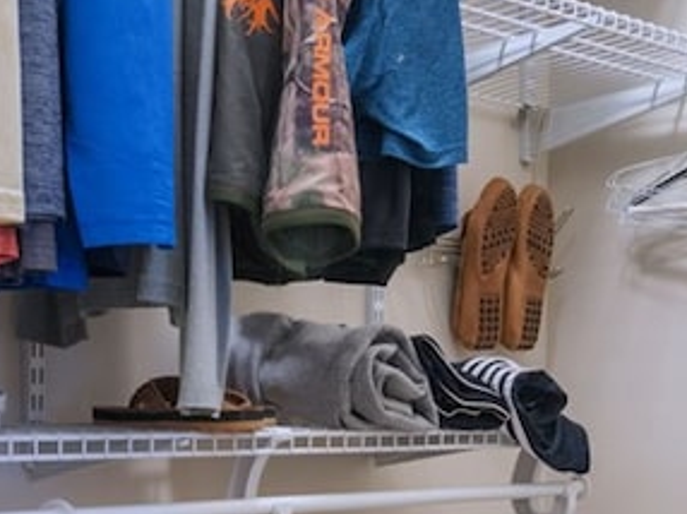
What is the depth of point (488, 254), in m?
1.894
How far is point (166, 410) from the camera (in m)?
1.323
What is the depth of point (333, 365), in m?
1.446
